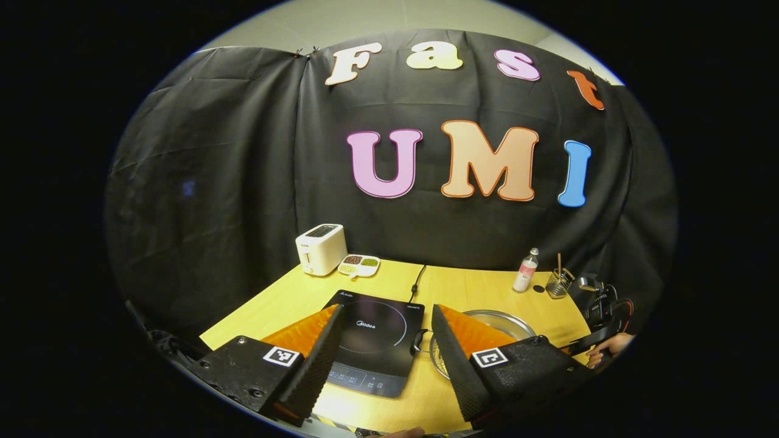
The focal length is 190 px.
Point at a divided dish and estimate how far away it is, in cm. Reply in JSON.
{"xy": [359, 265], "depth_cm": 73.5}
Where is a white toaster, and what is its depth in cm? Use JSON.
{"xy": [321, 248], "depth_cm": 62.1}
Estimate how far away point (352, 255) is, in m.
0.812
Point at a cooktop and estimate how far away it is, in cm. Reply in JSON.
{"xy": [374, 340], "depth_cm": 34.5}
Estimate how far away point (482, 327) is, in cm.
10.1
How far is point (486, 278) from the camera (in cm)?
64.7
